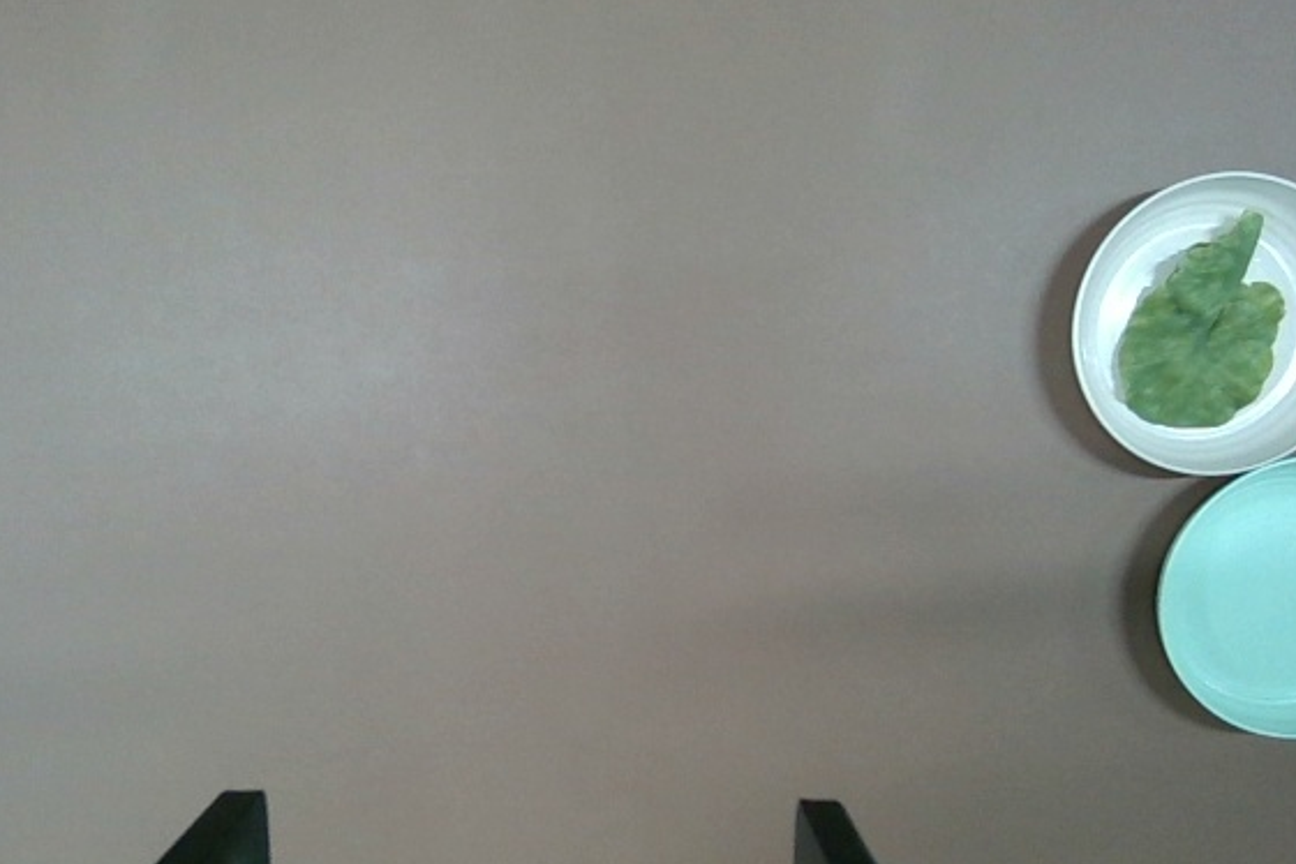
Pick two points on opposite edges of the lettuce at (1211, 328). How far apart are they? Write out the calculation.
Physical size ≈ 10.0 cm
Edge pixels: (1163, 279), (1264, 381)
Size in the image = √((1264 - 1163)² + (381 - 279)²) = 144 px
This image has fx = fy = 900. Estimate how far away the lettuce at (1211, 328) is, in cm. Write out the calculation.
Depth = focal length × physical size / size in the image = 900 × 10.0 / 144 = 62.5 cm
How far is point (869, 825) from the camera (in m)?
0.66
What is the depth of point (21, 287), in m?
0.63
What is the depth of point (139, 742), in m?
0.67
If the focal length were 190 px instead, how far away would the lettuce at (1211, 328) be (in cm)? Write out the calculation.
Depth = focal length × physical size / size in the image = 190 × 10.0 / 144 = 13.2 cm
